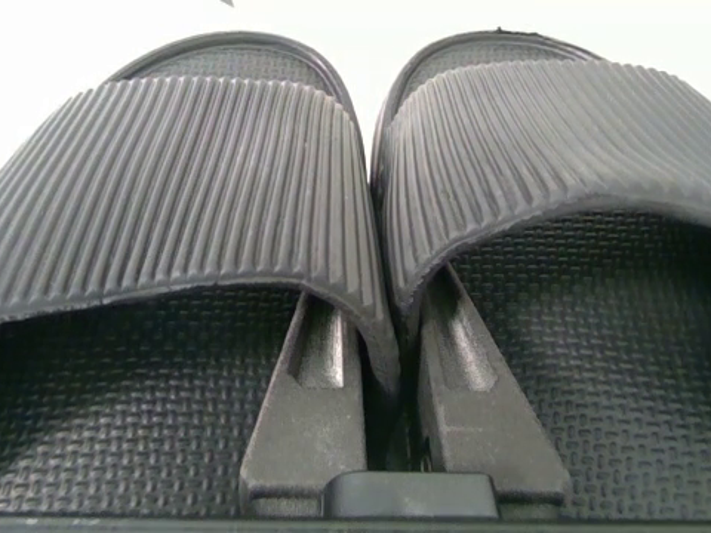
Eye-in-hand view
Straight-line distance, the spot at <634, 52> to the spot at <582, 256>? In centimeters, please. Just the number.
36.8
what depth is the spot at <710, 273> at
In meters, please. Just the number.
0.107
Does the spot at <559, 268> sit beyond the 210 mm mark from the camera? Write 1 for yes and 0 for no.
0
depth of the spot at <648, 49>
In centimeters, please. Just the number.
38.8
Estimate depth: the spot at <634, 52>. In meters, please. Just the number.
0.388
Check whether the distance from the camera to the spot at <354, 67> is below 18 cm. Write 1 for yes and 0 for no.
0
